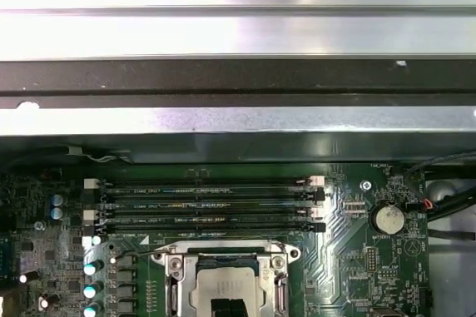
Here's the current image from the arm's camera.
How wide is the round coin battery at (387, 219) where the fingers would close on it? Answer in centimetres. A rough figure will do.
2 cm
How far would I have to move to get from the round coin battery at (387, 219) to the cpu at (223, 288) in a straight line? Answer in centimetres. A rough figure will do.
12 cm
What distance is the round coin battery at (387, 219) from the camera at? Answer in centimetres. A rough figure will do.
23 cm
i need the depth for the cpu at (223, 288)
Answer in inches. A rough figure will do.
9 in
